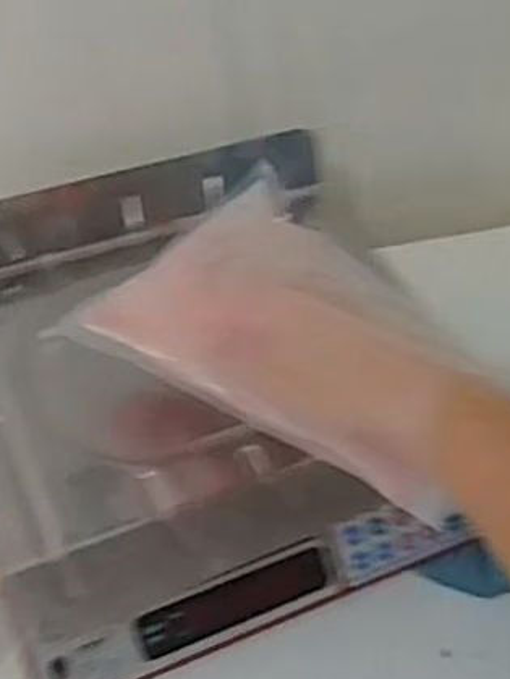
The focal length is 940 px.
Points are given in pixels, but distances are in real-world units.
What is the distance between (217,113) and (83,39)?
0.127 metres

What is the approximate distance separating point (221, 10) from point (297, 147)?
12.5 centimetres

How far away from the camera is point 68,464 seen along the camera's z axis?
0.628 metres

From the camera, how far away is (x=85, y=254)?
74.8 centimetres

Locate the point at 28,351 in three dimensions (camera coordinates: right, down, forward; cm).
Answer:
(-16.5, 0.9, 68.4)

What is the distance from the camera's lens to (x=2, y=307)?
711mm

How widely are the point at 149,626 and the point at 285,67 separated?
1.515ft

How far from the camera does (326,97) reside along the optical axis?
2.697 feet

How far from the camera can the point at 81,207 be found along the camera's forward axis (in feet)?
2.504

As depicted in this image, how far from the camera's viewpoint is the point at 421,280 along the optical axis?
1.068 meters

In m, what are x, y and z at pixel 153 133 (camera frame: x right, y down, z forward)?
(-0.089, -0.179, 0.815)

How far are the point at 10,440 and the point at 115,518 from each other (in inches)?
3.68

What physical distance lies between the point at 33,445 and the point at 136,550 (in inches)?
4.68

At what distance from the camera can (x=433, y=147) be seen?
876 mm

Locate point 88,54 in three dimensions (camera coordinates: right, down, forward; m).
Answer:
(-0.141, -0.241, 0.790)

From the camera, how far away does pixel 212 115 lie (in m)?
0.805

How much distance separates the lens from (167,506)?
611mm
